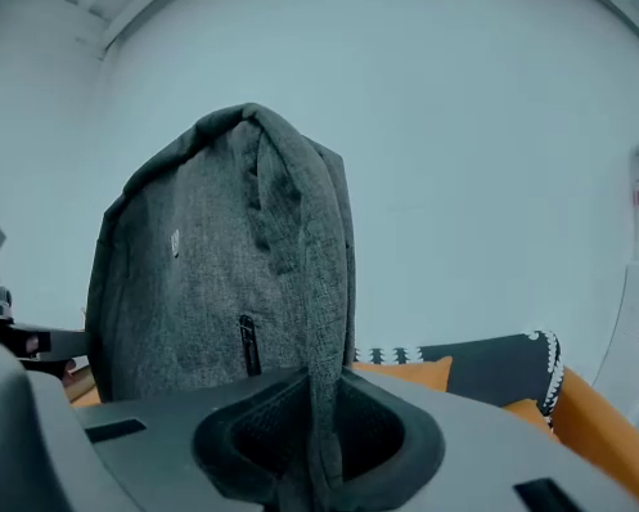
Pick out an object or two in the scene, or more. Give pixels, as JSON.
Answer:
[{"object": "backpack", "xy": [220, 273]}]

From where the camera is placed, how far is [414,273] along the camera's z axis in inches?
17.61

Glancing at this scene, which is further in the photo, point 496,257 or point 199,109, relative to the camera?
point 199,109

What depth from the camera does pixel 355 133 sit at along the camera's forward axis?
441mm

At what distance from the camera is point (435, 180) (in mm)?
413

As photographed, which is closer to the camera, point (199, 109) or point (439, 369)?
point (439, 369)

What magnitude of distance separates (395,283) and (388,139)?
13.93 inches

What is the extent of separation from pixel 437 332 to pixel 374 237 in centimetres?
30.6

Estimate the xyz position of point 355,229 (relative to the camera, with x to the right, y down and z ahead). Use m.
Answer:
(0.087, -0.065, 0.469)

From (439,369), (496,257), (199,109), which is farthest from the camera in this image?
(199,109)

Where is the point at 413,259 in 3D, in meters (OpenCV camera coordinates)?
(0.227, 0.005, 0.445)

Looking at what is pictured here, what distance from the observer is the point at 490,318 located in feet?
1.32

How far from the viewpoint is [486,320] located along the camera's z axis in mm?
407

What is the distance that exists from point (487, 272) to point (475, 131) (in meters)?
0.36

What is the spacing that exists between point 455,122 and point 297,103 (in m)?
0.41

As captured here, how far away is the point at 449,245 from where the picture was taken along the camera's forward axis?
421 millimetres

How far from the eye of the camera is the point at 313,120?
18.09 inches

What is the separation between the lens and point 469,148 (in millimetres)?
381
